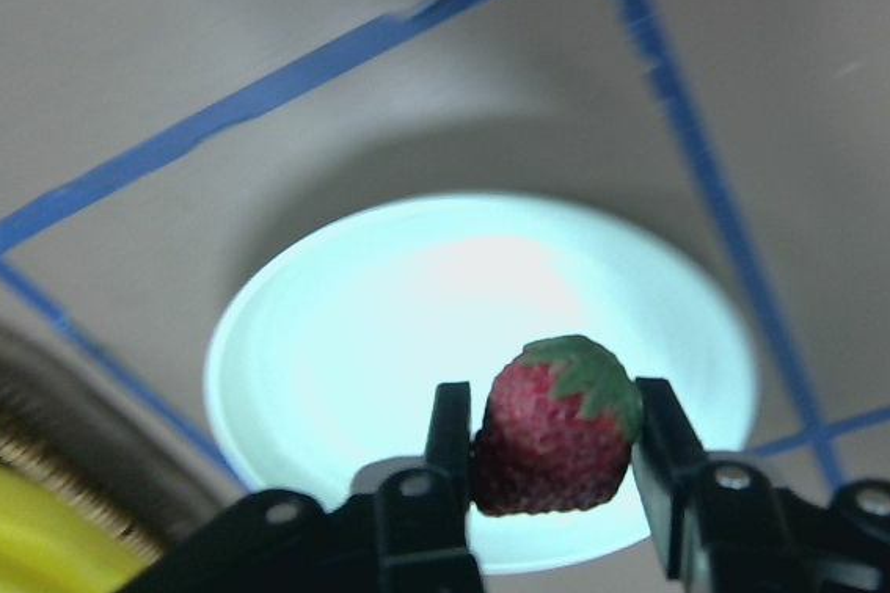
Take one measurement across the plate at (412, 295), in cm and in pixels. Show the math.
True size ≈ 17.8 cm
Edges: (205, 378), (727, 300)
Size in the image = √((727 - 205)² + (378 - 300)²) = 528 px
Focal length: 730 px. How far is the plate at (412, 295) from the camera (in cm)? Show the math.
Depth = focal length · true size / size in the image = 730 · 17.8 / 528 = 24.6 cm
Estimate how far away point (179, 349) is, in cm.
28.0
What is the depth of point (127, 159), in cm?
23.2
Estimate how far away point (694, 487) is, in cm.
11.0
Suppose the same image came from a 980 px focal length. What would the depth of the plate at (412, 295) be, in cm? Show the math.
Depth = focal length · true size / size in the image = 980 · 17.8 / 528 = 33.0 cm
